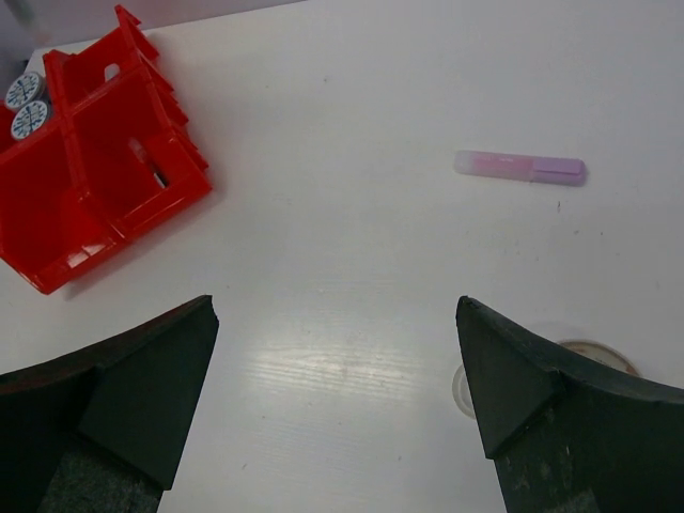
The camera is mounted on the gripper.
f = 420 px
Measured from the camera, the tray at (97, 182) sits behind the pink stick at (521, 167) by 0.082 metres.
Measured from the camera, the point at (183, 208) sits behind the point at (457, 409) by 0.151 metres.
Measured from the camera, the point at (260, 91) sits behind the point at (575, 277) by 0.184 metres.
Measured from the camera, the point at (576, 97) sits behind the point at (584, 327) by 0.072 metres.
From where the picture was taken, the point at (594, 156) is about 0.392 metres away.
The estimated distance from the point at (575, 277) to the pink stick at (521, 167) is 0.113 metres.
